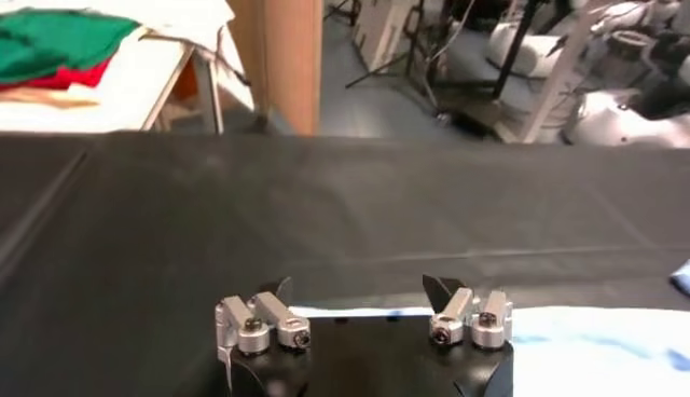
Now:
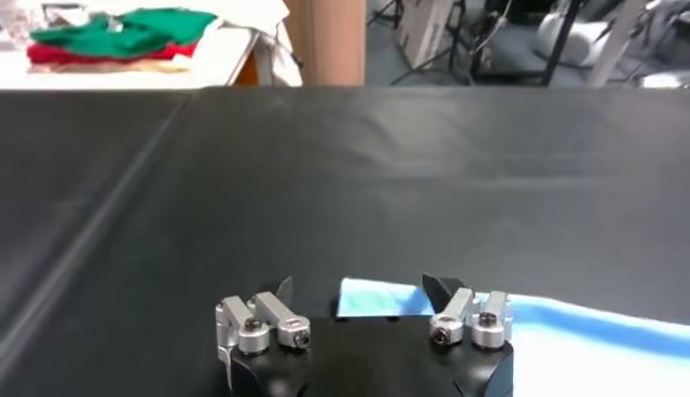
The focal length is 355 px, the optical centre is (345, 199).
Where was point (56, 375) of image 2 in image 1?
out of view
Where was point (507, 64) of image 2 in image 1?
[461, 70]
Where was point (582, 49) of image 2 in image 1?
[531, 59]
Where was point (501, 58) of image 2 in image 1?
[456, 64]
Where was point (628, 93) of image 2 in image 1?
[612, 155]
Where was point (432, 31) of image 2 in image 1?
[390, 33]
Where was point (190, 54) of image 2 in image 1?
[93, 82]
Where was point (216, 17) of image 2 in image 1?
[136, 26]
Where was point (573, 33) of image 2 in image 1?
[523, 45]
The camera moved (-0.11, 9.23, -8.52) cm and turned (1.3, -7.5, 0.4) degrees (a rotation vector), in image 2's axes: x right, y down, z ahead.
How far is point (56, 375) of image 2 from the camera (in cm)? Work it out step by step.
In image 1: out of view, so can't triangulate
Depth by eye: about 20.3 cm
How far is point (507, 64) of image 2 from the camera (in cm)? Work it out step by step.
In image 1: (461, 70)
Lens distortion: small
With the camera's turn undone = (461, 70) rotated by (-1.3, 7.5, -0.4) degrees = (513, 71)
Shift in y = 71 - 64 = 7 px, too small to triangulate
Depth by eye: about 259.2 cm
